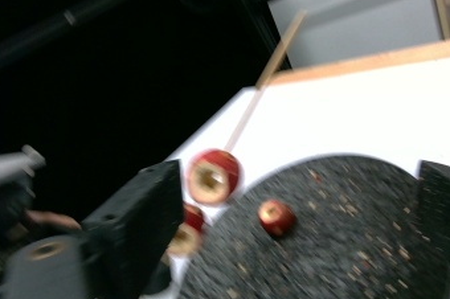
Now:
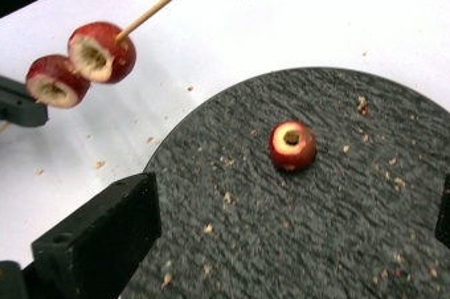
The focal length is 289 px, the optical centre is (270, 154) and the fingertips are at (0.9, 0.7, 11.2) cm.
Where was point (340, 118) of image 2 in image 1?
[305, 190]
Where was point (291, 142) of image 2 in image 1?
[272, 214]
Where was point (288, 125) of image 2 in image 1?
[268, 205]
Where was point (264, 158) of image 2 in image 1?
[262, 234]
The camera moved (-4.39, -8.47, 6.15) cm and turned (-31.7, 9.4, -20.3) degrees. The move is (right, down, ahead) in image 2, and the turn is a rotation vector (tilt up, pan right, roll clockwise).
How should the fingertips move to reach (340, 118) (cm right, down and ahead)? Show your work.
Same point in image 1: (305, 190)
Lens distortion: small
Without the rotation = (305, 190) rotated by (31.7, -9.4, 20.3) degrees = (273, 28)
Shift in y = 28 - 118 = -90 px
Pixels from centre = 28 - 154 = -126 px
Depth = (focal length * move down - pixels from centre * move ahead) / shift = (289 * (-8.47) - (-126) * 6.15) / (-90) = (-2447.83 - (-774.9)) / (-90) = -1672.93 / (-90) = 18.6 cm
Right of the camera = (x - centre x) * depth / focal length = (340 - 270) * 18.6 / 289 = 4.5 cm
Down from the camera = (y - centre y) * depth / focal length = (118 - 154) * 18.6 / 289 = -2.3 cm
Offset = (right, down, depth) - fingertips = (4.5, -2.3, 18.6) - (0.9, 0.7, 11.2) = (3.6, -3.0, 7.4) cm
Between the fingers? no
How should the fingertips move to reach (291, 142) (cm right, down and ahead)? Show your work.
Same point in image 1: (272, 214)
Lens distortion: small
Without the rotation = (272, 214) rotated by (31.7, -9.4, 20.3) degrees = (231, 39)
Shift in y = 39 - 142 = -103 px
Pixels from centre = 39 - 154 = -115 px
Depth = (focal length * move down - pixels from centre * move ahead) / shift = (289 * (-8.47) - (-115) * 6.15) / (-103) = (-2447.83 - (-707.25)) / (-103) = -1740.58 / (-103) = 16.9 cm
Right of the camera = (x - centre x) * depth / focal length = (291 - 270) * 16.9 / 289 = 1.2 cm
Down from the camera = (y - centre y) * depth / focal length = (142 - 154) * 16.9 / 289 = -0.7 cm
Offset = (right, down, depth) - fingertips = (1.2, -0.7, 16.9) - (0.9, 0.7, 11.2) = (0.3, -1.4, 5.7) cm
Between the fingers? no
